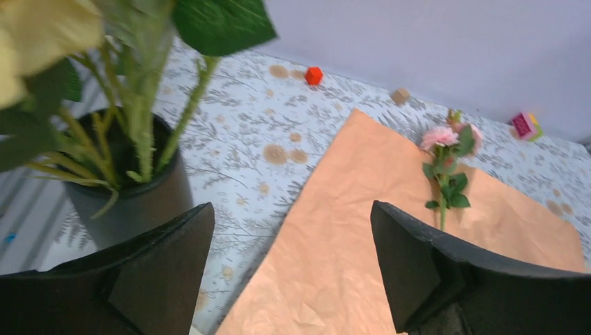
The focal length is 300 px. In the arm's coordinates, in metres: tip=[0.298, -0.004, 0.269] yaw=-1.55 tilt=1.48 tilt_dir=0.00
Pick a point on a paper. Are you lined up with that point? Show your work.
Paper: at (313, 293)
Going straight down, the gripper lands at: (234, 301)
Error right in the image ≈ 0.097 m
Error up in the image ≈ 0.017 m
Image right, in the arm's axes = (cos(yaw), sin(yaw)) = (cos(-1.55), sin(-1.55)) = (0.021, -1.000)
Image up, in the arm's axes = (-sin(yaw), cos(yaw)) = (1.000, 0.021)
Move = error right × image right + error up × image up = 0.097 × (0.021, -1.000) + 0.017 × (1.000, 0.021) = (0.019, -0.097) m
Target = tip + move = (0.298, -0.004) + (0.019, -0.097) = (0.317, -0.101) m
Length of the move = √(0.019² + (-0.097)²) = 0.099 m
Lined up (within 0.02 m)? 0.099 ≥ 0.02, so no
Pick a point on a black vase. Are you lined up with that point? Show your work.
Black vase: at (150, 202)
Going straight down, the gripper lands at: (234, 301)
Error right in the image ≈ -0.077 m
Error up in the image ≈ 0.021 m
Image right, in the arm's axes = (cos(yaw), sin(yaw)) = (cos(-1.55), sin(-1.55)) = (0.021, -1.000)
Image up, in the arm's axes = (-sin(yaw), cos(yaw)) = (1.000, 0.021)
Move = error right × image right + error up × image up = -0.077 × (0.021, -1.000) + 0.021 × (1.000, 0.021) = (0.019, 0.077) m
Target = tip + move = (0.298, -0.004) + (0.019, 0.077) = (0.317, 0.073) m
Length of the move = √(0.019² + 0.077²) = 0.079 m
Lined up (within 0.02 m)? 0.079 ≥ 0.02, so no
